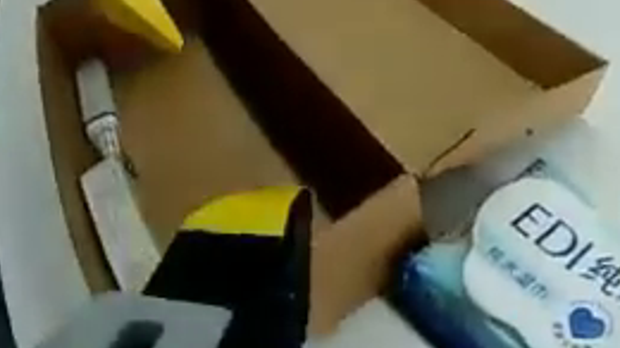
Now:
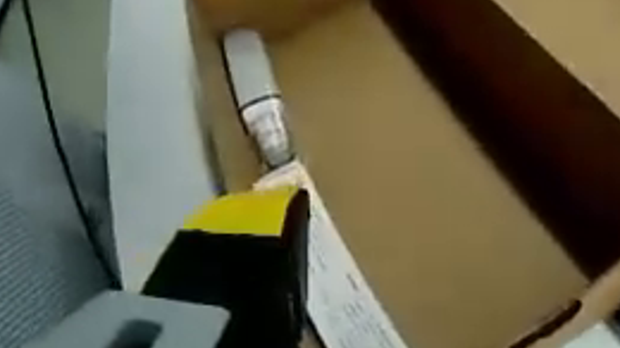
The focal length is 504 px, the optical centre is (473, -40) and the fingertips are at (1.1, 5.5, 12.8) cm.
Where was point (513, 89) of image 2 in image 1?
[289, 94]
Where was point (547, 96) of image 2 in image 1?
[308, 97]
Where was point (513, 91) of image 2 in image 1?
[290, 96]
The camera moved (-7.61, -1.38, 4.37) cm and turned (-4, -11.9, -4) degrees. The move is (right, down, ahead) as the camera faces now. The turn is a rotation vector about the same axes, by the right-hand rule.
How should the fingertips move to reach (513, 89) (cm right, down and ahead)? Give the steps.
Same point in image 1: (289, 94)
Lens distortion: too large to triangulate
Depth by eye ≈ 26.0 cm
Right of the camera = (x - centre x) · depth / focal length = (513 - 473) · 26.0 / 504 = 2.1 cm
Down from the camera = (y - centre y) · depth / focal length = (89 - (-40)) · 26.0 / 504 = 6.7 cm
Offset = (right, down, depth) - fingertips = (2.1, 6.7, 26.0) - (1.1, 5.5, 12.8) = (1.0, 1.2, 13.2) cm
If I closed now, would that point be between the fingertips? no
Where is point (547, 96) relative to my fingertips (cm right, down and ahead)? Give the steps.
Same point in image 1: (308, 97)
Lens distortion: too large to triangulate
Depth by eye ≈ 23.6 cm
Right of the camera ≈ 3.6 cm
Down from the camera ≈ 6.6 cm
Offset = (right, down, depth) - fingertips = (3.6, 6.6, 23.6) - (1.1, 5.5, 12.8) = (2.5, 1.1, 10.8) cm
If I closed now, would that point be between the fingertips? no
